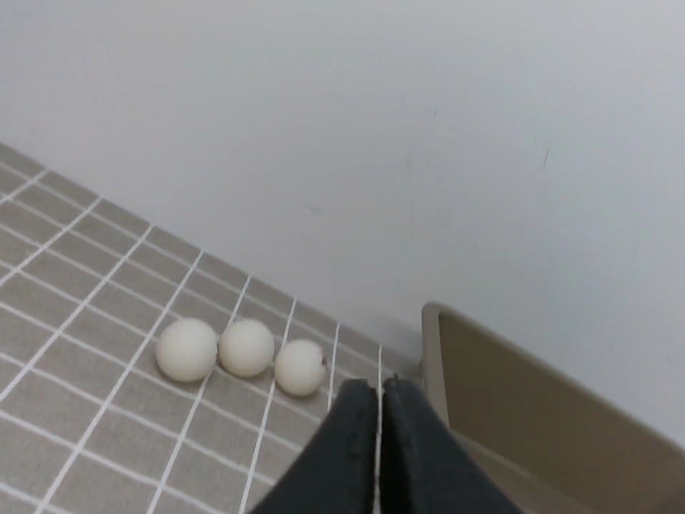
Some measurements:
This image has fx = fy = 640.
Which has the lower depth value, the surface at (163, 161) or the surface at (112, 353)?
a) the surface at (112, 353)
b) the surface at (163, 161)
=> a)
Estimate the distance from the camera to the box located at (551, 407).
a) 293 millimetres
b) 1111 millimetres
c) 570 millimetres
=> c)
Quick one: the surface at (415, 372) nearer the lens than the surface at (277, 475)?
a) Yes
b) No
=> b)
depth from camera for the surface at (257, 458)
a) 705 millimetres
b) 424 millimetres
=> b)
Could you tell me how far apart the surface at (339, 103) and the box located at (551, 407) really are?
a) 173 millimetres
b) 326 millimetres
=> b)
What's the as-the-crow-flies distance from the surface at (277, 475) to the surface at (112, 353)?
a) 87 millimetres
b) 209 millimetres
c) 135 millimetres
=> c)
